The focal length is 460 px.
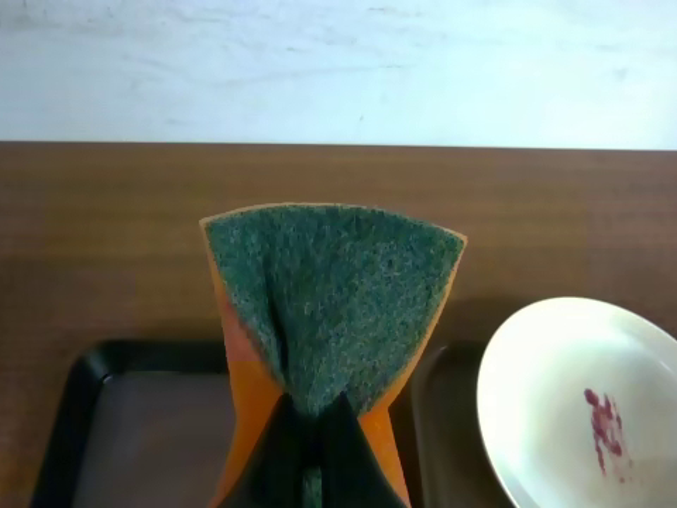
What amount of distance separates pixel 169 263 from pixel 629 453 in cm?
37.3

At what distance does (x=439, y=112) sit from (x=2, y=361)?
0.46 metres

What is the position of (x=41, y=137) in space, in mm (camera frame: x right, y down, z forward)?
(-303, -119, 450)

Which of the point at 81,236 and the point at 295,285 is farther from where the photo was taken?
the point at 81,236

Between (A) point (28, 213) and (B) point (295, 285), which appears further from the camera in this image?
(A) point (28, 213)

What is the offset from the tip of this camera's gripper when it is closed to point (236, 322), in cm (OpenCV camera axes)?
(-1.6, -2.0, 0.0)

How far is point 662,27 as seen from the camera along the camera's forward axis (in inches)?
18.09

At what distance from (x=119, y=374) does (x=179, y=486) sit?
0.290ft

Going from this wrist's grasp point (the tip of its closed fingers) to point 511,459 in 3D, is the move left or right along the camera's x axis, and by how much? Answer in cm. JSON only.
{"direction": "right", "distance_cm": 11.7}

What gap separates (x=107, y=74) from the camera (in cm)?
41.2

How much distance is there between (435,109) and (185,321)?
0.34m

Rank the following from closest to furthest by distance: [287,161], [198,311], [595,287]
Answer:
[198,311]
[595,287]
[287,161]

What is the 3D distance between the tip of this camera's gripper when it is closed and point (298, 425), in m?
0.02

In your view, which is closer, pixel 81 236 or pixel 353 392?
pixel 353 392

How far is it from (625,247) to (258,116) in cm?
39.5

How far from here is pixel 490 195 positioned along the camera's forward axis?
493 millimetres

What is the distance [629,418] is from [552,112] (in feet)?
1.09

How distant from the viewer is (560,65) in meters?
0.47

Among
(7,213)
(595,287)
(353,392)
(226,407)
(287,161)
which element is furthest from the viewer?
(287,161)

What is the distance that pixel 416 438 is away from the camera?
1.038ft

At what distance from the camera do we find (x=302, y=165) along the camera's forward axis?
1.582 ft

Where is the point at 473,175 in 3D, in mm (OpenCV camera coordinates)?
(147, -86, 510)

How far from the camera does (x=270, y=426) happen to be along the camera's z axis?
77 mm

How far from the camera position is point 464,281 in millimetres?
414

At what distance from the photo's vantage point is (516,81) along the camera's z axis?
48.2cm

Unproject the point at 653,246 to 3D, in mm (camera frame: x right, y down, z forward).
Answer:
(320, -8, 477)

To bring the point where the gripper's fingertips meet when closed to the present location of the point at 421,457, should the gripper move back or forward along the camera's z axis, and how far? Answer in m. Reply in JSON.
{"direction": "forward", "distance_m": 0.214}
